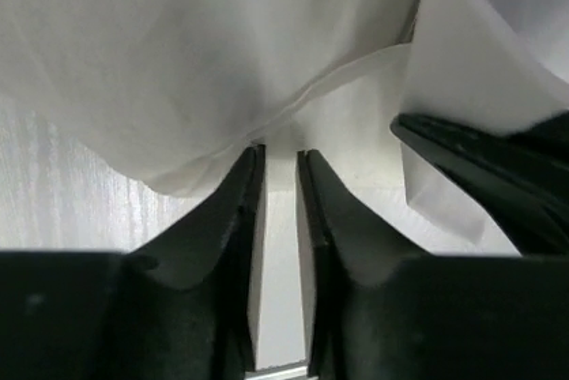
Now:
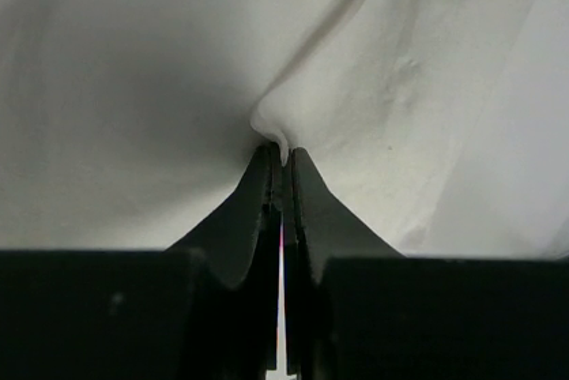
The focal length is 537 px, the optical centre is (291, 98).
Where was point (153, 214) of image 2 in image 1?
[186, 173]
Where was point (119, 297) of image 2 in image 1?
on the gripper
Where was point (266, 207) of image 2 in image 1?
on the gripper
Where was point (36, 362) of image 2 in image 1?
on the gripper
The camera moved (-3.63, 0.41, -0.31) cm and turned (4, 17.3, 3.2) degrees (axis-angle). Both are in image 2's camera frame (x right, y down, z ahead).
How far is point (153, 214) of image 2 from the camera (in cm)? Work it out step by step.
In image 1: (186, 173)
Lens distortion: small
Without the rotation = (186, 173) rotated by (-4, -17.3, -3.2) degrees = (5, 234)
Parallax in x = 5 - 153 = -148 px
Pixels from centre = 5 - 291 = -286 px
Depth = (focal length · move right - pixels from centre · move ahead) / parallax = (537 · (-3.63) - (-286) · (-0.31)) / (-148) = (-1949.31 - 88.66) / (-148) = -2037.97 / (-148) = 13.8 cm
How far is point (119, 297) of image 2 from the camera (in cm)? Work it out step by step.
In image 1: it moves with the camera, so can't triangulate
Depth by eye ≈ 3.2 cm
